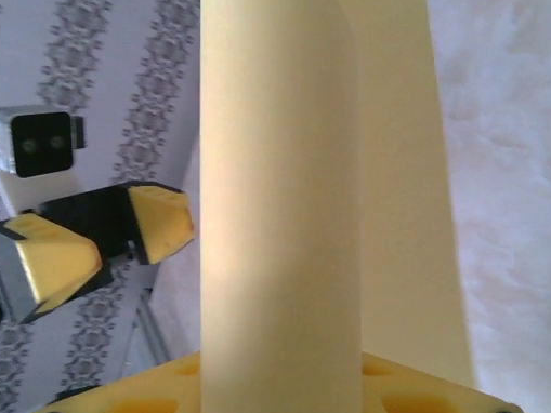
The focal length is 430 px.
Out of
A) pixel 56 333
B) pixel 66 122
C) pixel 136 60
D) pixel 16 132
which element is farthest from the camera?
pixel 56 333

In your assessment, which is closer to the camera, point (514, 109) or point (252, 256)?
point (252, 256)

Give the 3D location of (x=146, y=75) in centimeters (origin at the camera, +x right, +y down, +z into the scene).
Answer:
(-21.0, -21.5, 69.5)

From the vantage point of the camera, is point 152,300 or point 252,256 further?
point 152,300

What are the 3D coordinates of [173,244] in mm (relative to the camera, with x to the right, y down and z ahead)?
(-70, 27, 295)

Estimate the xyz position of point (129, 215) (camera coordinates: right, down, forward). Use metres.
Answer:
(-0.108, 0.007, 0.314)

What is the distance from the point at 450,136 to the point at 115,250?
0.821ft

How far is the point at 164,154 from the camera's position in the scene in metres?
0.742

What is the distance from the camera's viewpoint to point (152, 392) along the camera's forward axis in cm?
7.1

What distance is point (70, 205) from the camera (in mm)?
288

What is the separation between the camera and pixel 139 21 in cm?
66.8

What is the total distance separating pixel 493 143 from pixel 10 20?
0.647m

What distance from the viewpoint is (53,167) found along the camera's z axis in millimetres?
286

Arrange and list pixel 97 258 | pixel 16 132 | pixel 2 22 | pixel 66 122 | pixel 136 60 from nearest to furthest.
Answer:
pixel 97 258, pixel 16 132, pixel 66 122, pixel 2 22, pixel 136 60

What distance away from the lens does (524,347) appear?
8.41 inches

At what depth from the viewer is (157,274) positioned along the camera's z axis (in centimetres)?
74.7

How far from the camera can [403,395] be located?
0.231 ft

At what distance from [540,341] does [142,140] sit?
2.128 feet

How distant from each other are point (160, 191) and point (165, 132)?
0.453 m

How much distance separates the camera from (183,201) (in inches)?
11.50

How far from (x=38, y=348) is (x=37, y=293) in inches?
24.79

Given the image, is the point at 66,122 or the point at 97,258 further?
the point at 66,122

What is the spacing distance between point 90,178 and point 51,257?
0.523 m
